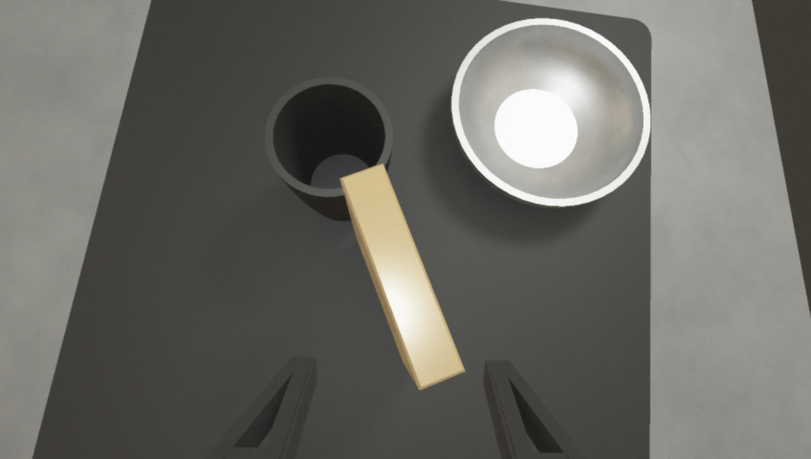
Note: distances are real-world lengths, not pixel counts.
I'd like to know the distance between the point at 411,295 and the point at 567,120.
roughly 18.0 cm
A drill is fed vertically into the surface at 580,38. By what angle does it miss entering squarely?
roughly 82 degrees
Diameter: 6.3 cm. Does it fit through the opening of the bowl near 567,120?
yes
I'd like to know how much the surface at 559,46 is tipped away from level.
roughly 54 degrees
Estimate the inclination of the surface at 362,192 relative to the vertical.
roughly 90 degrees
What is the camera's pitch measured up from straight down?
roughly 12 degrees
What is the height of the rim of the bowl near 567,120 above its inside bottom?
roughly 2.5 cm
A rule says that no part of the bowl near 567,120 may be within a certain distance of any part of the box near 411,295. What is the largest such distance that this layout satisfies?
roughly 5.4 cm
